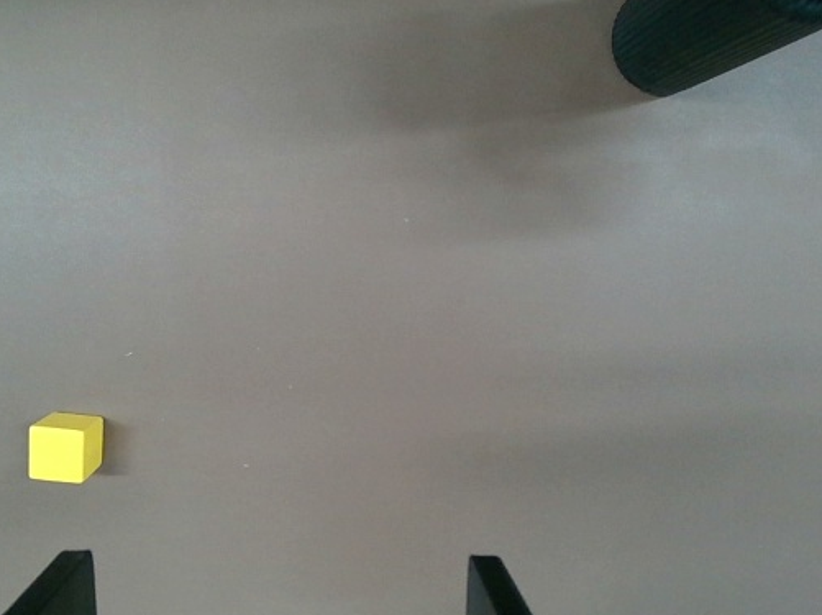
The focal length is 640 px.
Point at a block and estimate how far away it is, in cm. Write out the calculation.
Location: (64, 440)
Opposite edges: (30, 445), (103, 449)
Apparent size = √((103 - 30)² + (449 - 445)²) = 73 px
Real size ≈ 6.3 cm
Depth = focal length · real size / apparent size = 640 · 6.3 / 73 = 55.2 cm
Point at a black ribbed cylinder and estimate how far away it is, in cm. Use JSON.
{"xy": [724, 5], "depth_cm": 38.7}
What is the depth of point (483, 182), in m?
0.566
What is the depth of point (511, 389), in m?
0.593
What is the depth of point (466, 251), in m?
0.575
